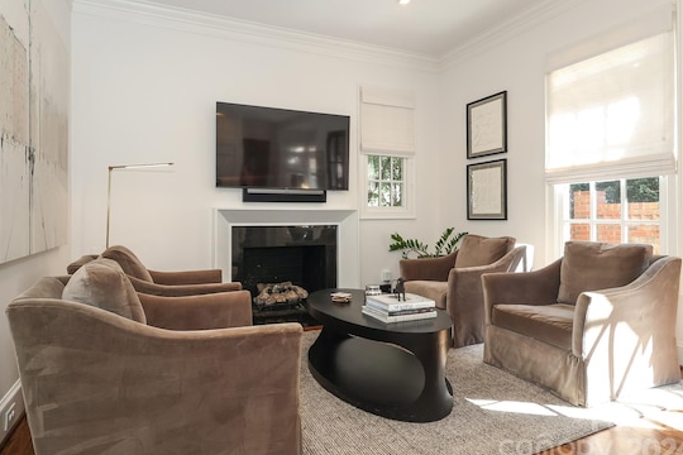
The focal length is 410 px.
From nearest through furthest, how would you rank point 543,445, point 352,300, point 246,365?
1. point 246,365
2. point 543,445
3. point 352,300

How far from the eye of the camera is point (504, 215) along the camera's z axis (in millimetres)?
4398

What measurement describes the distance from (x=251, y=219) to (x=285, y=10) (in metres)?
2.06

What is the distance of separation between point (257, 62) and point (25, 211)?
2791 mm

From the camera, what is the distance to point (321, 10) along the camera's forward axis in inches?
152

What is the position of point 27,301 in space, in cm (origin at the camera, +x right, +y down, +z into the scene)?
(-94, 22, 117)

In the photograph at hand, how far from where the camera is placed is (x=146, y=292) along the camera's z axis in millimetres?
2316

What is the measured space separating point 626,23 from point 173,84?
3.90 metres

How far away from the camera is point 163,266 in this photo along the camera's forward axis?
377 cm

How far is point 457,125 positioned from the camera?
5013 mm

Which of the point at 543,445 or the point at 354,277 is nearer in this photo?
the point at 543,445

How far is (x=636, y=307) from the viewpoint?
251 cm

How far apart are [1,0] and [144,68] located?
2002 mm

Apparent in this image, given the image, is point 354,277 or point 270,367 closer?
point 270,367

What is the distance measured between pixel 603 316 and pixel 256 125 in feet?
10.8

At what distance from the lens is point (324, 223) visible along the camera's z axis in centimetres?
450

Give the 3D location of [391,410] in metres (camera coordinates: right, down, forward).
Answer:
(0.26, 0.96, 2.21)

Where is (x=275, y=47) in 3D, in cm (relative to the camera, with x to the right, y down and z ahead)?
(-72, -193, 427)

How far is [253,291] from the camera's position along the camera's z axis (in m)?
4.34

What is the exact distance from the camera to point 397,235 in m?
4.98

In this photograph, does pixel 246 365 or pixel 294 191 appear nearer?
pixel 246 365

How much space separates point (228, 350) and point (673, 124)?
3400 millimetres

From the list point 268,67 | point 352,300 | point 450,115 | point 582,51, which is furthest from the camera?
point 450,115
